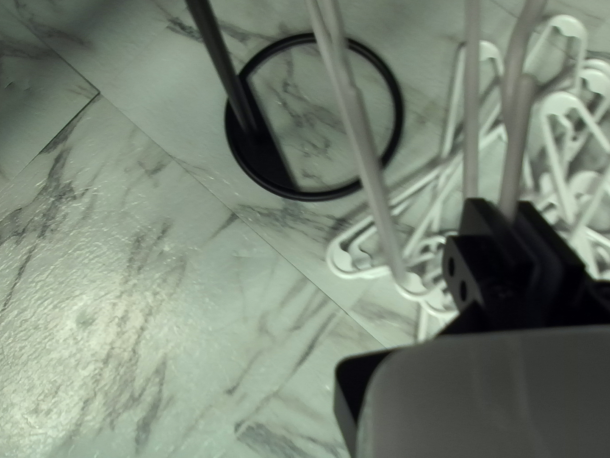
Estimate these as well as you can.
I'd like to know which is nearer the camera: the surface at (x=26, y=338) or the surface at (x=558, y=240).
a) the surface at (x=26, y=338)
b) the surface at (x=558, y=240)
b
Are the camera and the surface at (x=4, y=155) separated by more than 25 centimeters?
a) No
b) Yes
b
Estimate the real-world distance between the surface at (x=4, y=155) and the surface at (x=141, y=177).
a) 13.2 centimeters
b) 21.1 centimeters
a
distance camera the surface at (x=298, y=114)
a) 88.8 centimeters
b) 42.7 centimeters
b
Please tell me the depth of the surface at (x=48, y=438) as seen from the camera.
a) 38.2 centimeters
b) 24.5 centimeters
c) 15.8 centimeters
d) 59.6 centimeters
a
